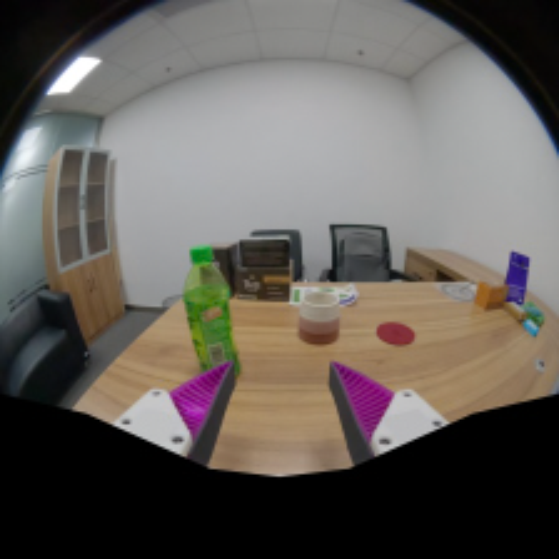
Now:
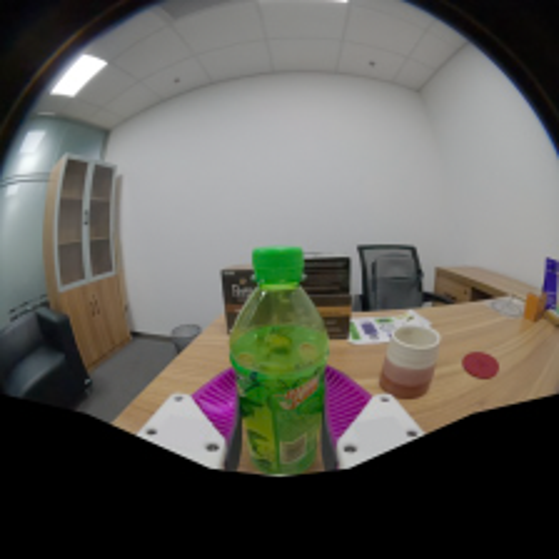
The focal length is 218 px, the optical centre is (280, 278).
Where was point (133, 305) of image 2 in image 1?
[127, 280]
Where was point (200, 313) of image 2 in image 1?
hidden
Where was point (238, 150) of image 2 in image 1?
[224, 135]
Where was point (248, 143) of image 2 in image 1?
[233, 128]
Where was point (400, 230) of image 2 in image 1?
[376, 211]
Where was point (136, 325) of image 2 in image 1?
[129, 299]
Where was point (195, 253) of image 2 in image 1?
[184, 229]
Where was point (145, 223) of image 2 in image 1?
[138, 203]
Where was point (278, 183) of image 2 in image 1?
[260, 165]
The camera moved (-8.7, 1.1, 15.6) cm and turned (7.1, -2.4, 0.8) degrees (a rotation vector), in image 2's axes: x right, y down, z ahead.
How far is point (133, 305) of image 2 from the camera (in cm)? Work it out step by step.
Match in image 1: (127, 280)
Lens distortion: too large to triangulate
Depth by eye ≈ 193.2 cm
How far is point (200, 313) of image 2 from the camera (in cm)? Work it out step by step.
Match in image 1: hidden, so can't triangulate
Depth by eye ≈ 184.0 cm
